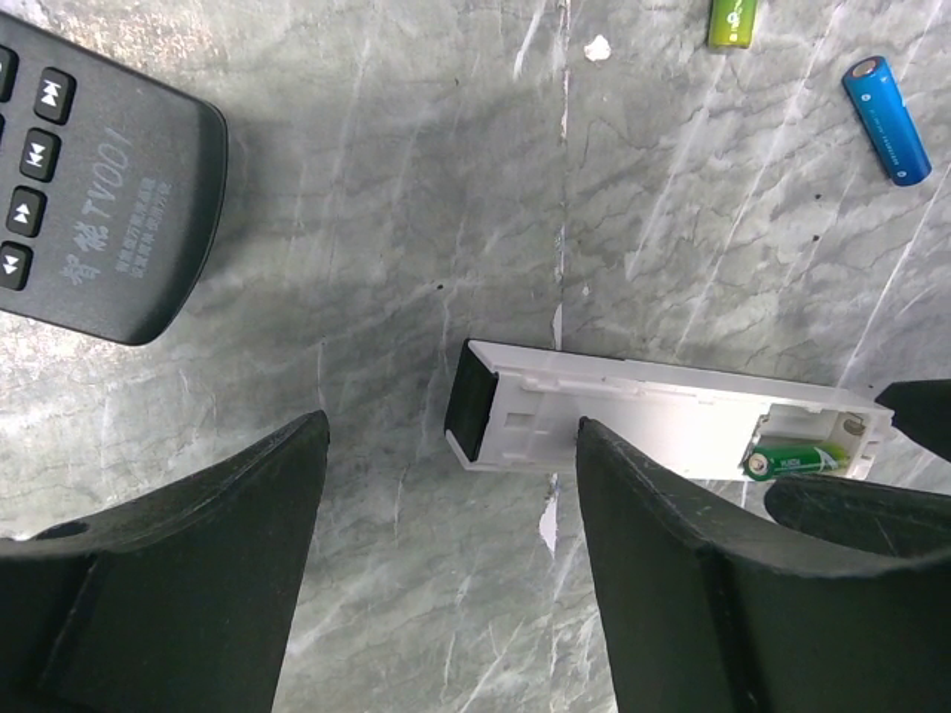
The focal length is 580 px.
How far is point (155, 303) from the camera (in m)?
0.11
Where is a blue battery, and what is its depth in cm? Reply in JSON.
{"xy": [870, 82], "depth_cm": 16.2}
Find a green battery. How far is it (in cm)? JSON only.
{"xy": [731, 36], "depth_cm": 14.3}
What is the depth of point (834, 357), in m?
0.21
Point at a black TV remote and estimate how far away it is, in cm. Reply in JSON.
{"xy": [113, 159], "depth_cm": 9.7}
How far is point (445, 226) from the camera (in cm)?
14.5
